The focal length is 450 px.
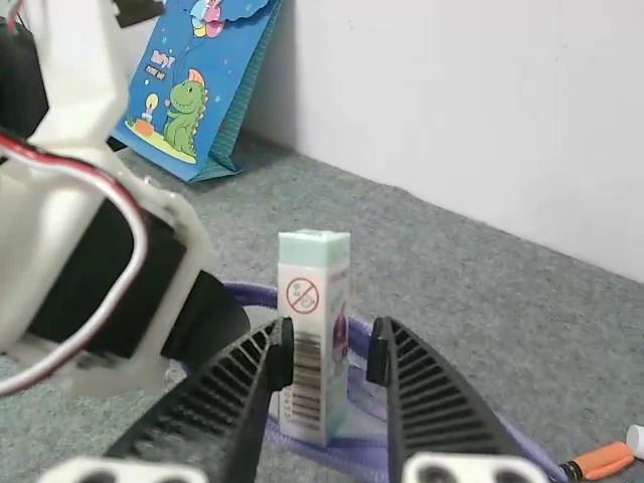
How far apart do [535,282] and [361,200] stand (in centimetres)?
21.0

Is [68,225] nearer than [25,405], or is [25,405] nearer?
[68,225]

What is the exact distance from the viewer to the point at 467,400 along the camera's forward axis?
0.091 metres

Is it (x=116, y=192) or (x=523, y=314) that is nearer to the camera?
(x=116, y=192)

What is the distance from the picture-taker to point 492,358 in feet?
1.187

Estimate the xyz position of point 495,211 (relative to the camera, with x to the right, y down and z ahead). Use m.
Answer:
(0.180, -0.033, 0.498)

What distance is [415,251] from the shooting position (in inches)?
18.35

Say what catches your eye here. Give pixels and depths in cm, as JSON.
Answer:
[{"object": "pale green eraser", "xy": [314, 333], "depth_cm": 14.2}, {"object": "blue gift bag", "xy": [196, 92], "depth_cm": 56.5}]

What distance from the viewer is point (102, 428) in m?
0.314

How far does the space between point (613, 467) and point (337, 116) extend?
1.491 feet

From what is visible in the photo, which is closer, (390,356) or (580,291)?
(390,356)

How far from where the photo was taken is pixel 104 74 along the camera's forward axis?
0.114 meters

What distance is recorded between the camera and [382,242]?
18.82 inches

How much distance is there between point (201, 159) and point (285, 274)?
0.449 m

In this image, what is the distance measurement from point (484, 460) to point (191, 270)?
8.3 cm

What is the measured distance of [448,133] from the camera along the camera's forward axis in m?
0.493

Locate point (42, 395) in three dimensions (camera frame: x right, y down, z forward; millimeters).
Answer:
(-212, 113, 334)

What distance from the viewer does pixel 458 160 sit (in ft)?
1.640
